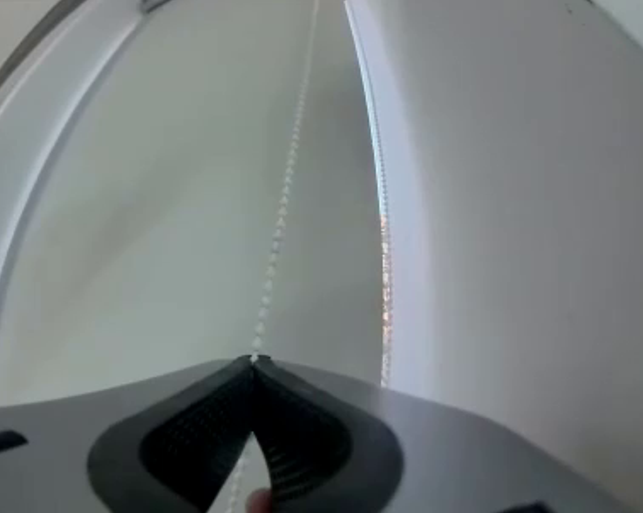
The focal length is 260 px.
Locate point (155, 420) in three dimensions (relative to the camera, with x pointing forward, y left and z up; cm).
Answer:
(5.6, 4.3, -4.8)

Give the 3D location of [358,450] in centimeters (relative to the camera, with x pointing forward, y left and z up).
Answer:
(5.7, -1.1, -4.7)

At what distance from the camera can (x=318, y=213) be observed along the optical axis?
25.3 cm

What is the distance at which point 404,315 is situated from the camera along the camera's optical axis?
222 millimetres

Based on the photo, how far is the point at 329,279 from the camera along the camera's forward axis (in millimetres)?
238

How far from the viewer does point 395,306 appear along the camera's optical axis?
22.5 cm

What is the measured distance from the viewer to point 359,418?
69 mm

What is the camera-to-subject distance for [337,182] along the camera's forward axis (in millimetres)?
260

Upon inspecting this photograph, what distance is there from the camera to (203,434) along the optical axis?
0.073 m

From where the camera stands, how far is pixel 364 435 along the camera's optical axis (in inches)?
2.45

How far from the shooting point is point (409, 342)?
0.713 feet
